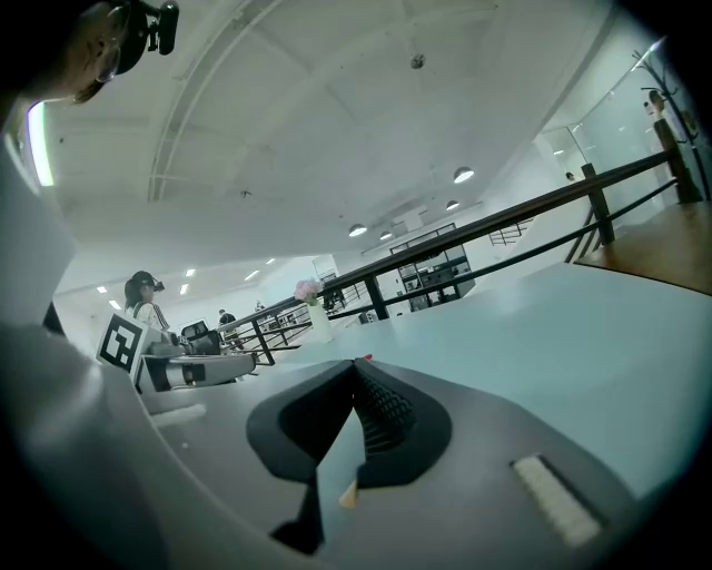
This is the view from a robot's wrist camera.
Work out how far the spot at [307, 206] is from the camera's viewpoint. 4512 mm.
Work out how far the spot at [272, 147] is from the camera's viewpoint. 2374 mm.
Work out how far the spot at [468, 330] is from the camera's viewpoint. 384 mm.
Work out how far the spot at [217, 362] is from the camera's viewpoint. 138 mm.
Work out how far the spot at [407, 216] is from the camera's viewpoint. 6421 mm.
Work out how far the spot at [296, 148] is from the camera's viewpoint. 2631 mm.
